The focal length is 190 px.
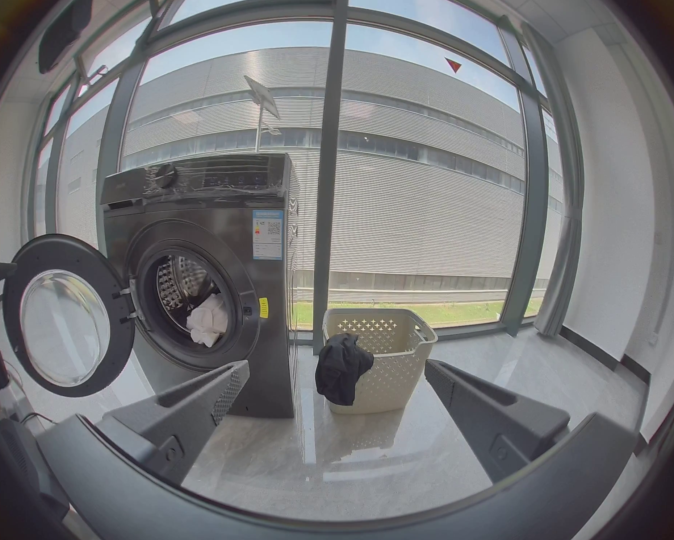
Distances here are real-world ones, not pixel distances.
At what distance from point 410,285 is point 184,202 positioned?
104.9cm

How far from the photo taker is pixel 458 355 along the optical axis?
98.0 centimetres

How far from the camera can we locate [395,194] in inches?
33.76

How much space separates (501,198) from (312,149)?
3.778ft

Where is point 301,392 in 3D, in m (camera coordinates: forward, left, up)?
(0.724, 0.155, -0.532)

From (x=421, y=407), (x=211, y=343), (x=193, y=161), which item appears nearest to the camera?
(x=193, y=161)

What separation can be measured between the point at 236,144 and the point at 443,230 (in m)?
1.19

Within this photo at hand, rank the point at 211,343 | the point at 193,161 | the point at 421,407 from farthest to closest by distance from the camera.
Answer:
the point at 421,407 → the point at 211,343 → the point at 193,161

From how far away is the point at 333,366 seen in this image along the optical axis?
1.566ft

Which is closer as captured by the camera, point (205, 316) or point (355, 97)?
point (205, 316)

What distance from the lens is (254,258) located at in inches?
16.17

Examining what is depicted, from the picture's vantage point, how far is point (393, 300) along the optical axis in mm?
1029

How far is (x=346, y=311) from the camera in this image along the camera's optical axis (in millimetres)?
747

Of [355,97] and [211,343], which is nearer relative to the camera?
[211,343]

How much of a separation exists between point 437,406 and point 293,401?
2.030ft

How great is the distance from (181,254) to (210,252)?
0.09 meters

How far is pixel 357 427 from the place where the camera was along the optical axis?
585 mm

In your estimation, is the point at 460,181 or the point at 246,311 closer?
the point at 246,311

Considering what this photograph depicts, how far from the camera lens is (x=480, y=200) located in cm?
89.1

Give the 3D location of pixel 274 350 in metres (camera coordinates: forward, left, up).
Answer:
(0.494, 0.177, -0.227)

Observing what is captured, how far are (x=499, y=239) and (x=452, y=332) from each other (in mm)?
690

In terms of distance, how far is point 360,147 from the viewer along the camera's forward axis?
2.555 feet

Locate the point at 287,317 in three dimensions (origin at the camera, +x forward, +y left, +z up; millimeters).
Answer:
(488, 132, -126)
